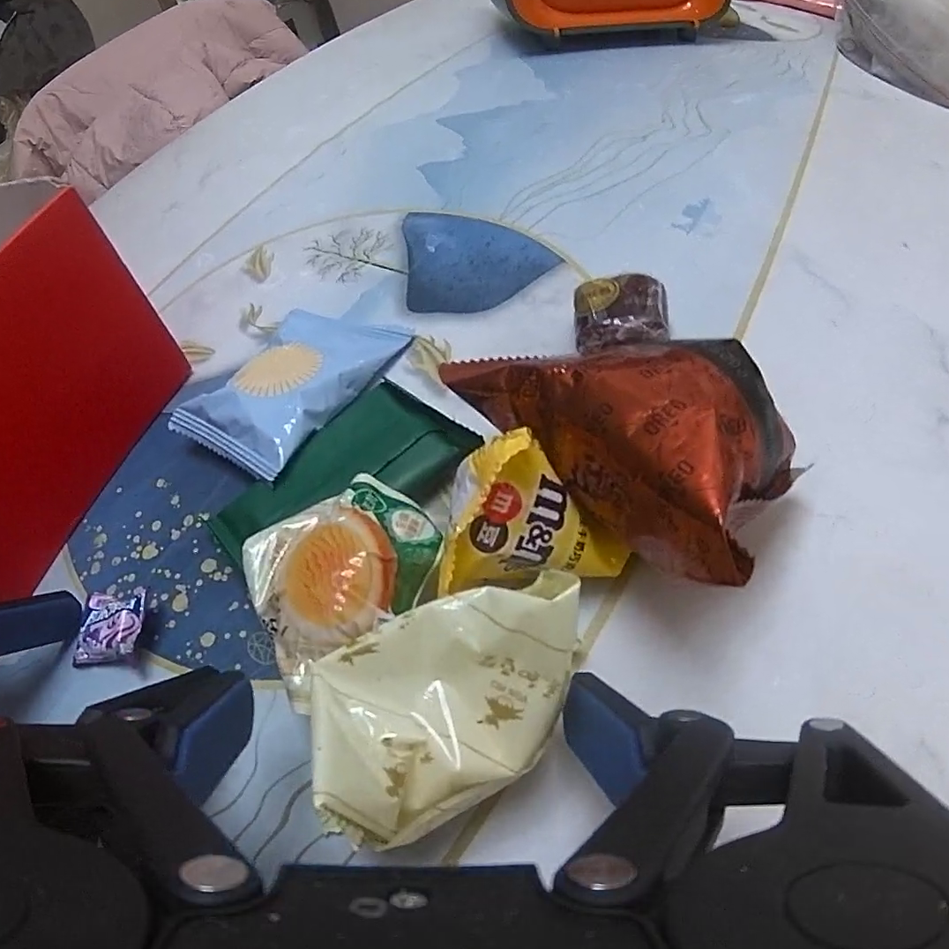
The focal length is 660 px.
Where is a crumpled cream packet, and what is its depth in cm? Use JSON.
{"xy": [438, 716], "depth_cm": 12.9}
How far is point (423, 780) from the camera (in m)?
0.12
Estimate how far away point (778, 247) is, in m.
0.25
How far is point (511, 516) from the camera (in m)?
0.17
